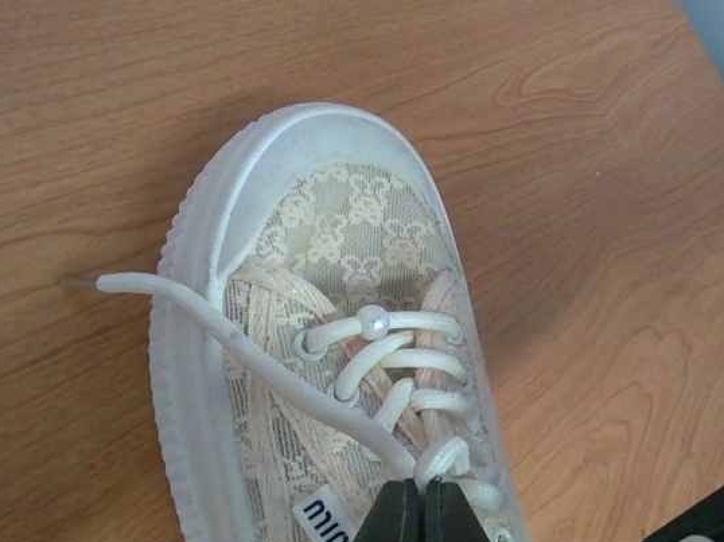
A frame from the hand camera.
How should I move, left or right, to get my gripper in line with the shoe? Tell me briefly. My answer: left.
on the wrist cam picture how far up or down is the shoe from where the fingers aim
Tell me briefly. 0.005 meters up relative to the gripper axis.
